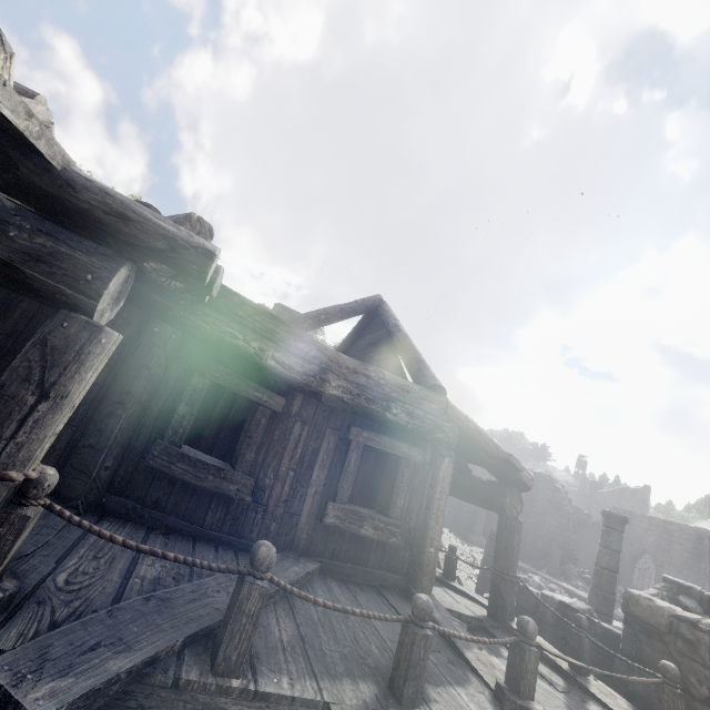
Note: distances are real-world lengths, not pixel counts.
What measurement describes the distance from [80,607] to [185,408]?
2373 mm

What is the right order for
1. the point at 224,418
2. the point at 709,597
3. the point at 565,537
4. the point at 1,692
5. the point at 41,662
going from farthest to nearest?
the point at 565,537 > the point at 224,418 > the point at 709,597 > the point at 41,662 > the point at 1,692

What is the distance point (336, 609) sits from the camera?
9.21ft

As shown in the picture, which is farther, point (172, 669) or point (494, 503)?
point (494, 503)

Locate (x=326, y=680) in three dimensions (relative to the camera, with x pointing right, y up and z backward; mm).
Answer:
(-218, -2504, -2730)

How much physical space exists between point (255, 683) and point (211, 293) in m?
3.05

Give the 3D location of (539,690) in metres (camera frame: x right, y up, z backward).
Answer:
(2.31, -4.19, -4.43)

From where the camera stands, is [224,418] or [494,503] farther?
[224,418]

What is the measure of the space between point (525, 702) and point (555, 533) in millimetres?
28680

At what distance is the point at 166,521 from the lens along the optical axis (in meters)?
4.21

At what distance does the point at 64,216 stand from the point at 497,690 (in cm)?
602

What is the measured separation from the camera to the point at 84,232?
3.13 m

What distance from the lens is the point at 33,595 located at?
2.35 m

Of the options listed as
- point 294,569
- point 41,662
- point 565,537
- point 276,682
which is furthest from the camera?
point 565,537

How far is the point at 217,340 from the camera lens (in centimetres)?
479

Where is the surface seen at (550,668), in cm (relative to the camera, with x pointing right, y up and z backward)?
(283, -453, -513)

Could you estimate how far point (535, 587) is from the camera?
1792cm

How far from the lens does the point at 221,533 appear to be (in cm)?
447

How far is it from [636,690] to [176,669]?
719cm

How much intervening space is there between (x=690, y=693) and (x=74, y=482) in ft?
28.5

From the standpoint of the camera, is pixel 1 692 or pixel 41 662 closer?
pixel 1 692

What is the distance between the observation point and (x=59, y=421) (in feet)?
7.50

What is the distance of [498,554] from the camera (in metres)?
6.45
